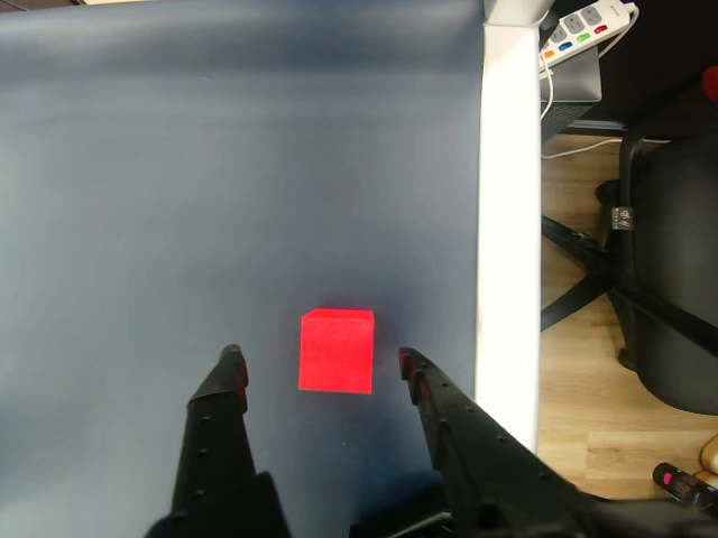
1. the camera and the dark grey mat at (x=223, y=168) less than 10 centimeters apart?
no
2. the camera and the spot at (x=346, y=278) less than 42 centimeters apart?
yes
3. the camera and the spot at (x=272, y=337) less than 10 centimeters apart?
no
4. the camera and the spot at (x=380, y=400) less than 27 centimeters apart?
yes
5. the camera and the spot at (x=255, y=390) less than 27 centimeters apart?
yes
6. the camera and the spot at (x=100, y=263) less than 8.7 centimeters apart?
no
